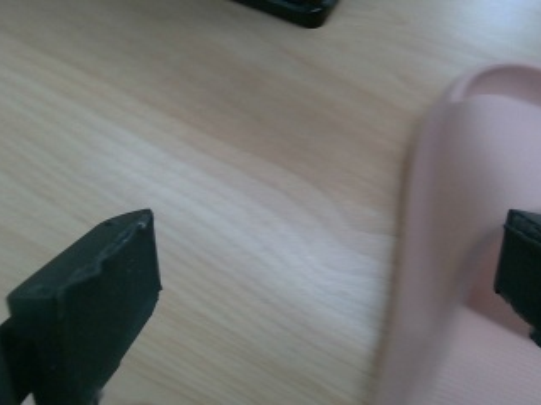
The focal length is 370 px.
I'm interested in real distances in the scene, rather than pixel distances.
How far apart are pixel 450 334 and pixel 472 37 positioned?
20.4cm

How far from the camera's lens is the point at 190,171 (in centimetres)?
20.2

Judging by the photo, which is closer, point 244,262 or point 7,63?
point 244,262

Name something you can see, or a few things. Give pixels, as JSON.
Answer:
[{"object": "flat slipper", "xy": [519, 159]}]

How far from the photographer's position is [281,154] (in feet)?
0.68

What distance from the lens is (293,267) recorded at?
0.18 meters

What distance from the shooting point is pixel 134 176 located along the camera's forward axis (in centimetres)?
20.2

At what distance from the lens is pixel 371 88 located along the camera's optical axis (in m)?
0.23

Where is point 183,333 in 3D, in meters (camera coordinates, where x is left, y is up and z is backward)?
(0.039, -0.058, -0.166)

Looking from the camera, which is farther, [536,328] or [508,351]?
[508,351]

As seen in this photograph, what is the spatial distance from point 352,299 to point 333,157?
7.9cm

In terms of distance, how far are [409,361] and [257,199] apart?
0.343ft

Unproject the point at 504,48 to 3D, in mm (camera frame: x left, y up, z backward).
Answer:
(-161, 107, -241)

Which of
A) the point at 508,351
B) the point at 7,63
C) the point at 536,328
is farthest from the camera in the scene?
the point at 7,63

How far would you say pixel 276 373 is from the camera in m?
0.16

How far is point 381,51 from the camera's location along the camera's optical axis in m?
0.24

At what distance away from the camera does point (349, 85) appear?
22.9 centimetres

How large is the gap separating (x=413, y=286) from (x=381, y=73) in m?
0.14
